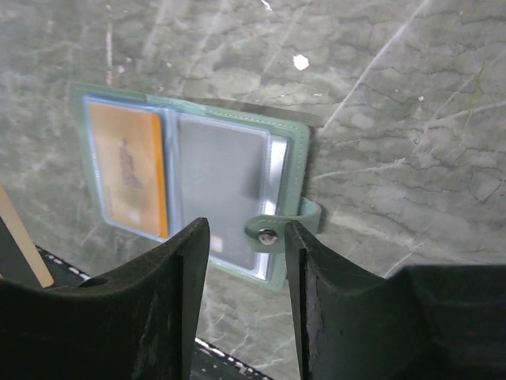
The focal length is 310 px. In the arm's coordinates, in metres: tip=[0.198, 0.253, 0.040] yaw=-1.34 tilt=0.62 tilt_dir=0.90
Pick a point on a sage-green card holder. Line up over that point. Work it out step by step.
Sage-green card holder: at (236, 162)
Spot straight below the gripper: (275, 198)
Offset right in the image: about -0.026 m
Offset up in the image: about 0.017 m
Image right, in the arm's axes = (cos(yaw), sin(yaw)) = (cos(-1.34), sin(-1.34)) = (0.229, -0.973)
Image up, in the arm's axes = (-sin(yaw), cos(yaw)) = (0.973, 0.229)
Move = offset right * image right + offset up * image up = -0.026 * (0.229, -0.973) + 0.017 * (0.973, 0.229) = (0.011, 0.029) m
Target = tip + move = (0.198, 0.253) + (0.011, 0.029) = (0.209, 0.282) m
Distance to move = sqrt(0.011^2 + 0.029^2) = 0.031 m
Lined up already (within 0.02 m)? 0.031 >= 0.02, so no
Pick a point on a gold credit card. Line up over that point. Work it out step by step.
Gold credit card: at (127, 136)
Spot straight below the gripper: (275, 198)
Offset right in the image: about -0.101 m
Offset up in the image: about 0.026 m
Image right, in the arm's axes = (cos(yaw), sin(yaw)) = (cos(-1.34), sin(-1.34)) = (0.229, -0.973)
Image up, in the arm's axes = (-sin(yaw), cos(yaw)) = (0.973, 0.229)
Move = offset right * image right + offset up * image up = -0.101 * (0.229, -0.973) + 0.026 * (0.973, 0.229) = (0.002, 0.104) m
Target = tip + move = (0.198, 0.253) + (0.002, 0.104) = (0.200, 0.357) m
Distance to move = sqrt(0.002^2 + 0.104^2) = 0.104 m
Lined up already (within 0.02 m)? 0.104 >= 0.02, so no
